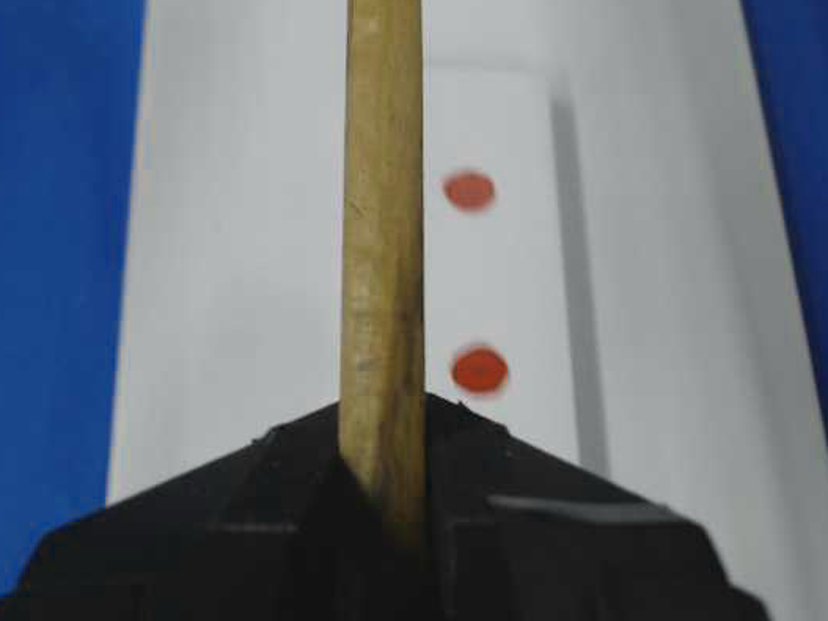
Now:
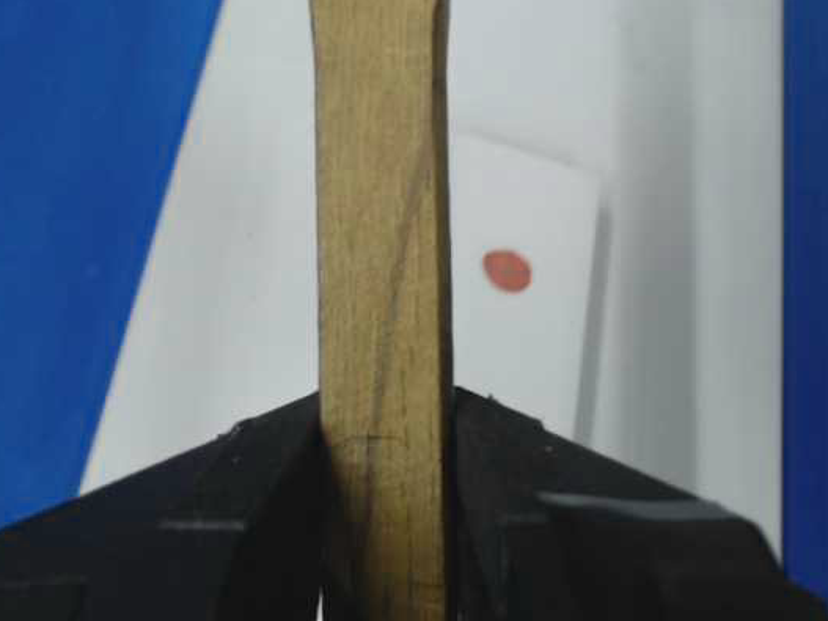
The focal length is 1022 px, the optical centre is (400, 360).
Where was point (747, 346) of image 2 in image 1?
[741, 207]
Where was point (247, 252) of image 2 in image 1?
[219, 236]
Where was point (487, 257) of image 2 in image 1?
[448, 182]
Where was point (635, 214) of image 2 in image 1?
[599, 105]
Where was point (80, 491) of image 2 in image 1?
[106, 492]
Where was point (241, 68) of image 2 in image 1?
[181, 66]
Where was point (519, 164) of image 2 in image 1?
[464, 85]
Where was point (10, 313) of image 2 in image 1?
[13, 345]
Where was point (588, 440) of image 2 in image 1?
[590, 337]
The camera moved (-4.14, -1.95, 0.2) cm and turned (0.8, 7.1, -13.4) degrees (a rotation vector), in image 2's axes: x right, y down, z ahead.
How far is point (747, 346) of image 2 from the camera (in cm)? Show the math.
Match in image 1: (741, 207)
Lens distortion: small
Corrected for the turn = (741, 207) rotated by (-0.8, -7.1, 13.4) degrees = (629, 292)
Shift in x = 629 - 747 = -118 px
Pixels from centre = 629 - 400 = 229 px
Depth = (focal length * move right - pixels from centre * move ahead) / shift = (1022 * (-4.14) - 229 * 0.2) / (-118) = (-4231.08 - 45.8) / (-118) = -4276.88 / (-118) = 36.2 cm
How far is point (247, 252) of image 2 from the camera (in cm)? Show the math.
Match in image 1: (219, 236)
Lens distortion: small
Corrected for the turn = (219, 236) rotated by (-0.8, -7.1, 13.4) degrees = (120, 192)
Shift in x = 120 - 247 = -127 px
Pixels from centre = 120 - 400 = -280 px
Depth = (focal length * move right - pixels from centre * move ahead) / shift = (1022 * (-4.14) - (-280) * 0.2) / (-127) = (-4231.08 - (-56)) / (-127) = -4175.08 / (-127) = 32.9 cm
